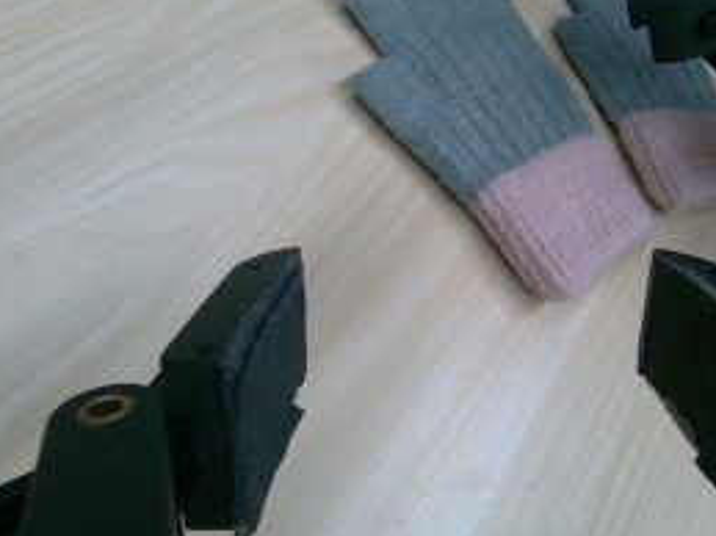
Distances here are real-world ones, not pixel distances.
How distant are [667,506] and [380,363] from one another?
12.3 cm

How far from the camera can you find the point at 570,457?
0.679ft

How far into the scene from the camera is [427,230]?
0.729 ft

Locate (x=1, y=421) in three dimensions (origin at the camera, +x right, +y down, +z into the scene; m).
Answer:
(-0.086, 0.037, 0.157)

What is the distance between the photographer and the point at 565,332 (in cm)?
22.7

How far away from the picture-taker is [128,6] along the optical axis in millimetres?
214

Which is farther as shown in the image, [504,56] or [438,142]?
[504,56]

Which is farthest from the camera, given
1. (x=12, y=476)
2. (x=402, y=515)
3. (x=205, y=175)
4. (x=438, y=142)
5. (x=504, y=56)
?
(x=504, y=56)

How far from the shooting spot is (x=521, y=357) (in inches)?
8.48

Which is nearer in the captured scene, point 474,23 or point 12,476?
point 12,476

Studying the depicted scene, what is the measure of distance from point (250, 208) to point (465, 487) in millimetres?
114

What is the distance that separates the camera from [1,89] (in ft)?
0.617

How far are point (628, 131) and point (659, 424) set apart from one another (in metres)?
0.136

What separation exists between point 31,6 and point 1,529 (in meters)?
0.187

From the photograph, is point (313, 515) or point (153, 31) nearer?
point (313, 515)

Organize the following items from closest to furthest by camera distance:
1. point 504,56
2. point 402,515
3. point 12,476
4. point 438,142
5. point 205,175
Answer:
1. point 12,476
2. point 402,515
3. point 205,175
4. point 438,142
5. point 504,56

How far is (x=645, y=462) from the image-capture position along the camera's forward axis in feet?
0.712

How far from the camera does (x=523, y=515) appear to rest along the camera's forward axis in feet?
0.632

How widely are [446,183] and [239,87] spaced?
3.26 inches

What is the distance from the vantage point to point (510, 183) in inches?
8.77

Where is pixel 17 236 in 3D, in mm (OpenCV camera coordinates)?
(-92, -9, 174)

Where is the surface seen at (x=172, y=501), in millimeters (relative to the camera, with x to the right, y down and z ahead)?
(-17, 21, 57)
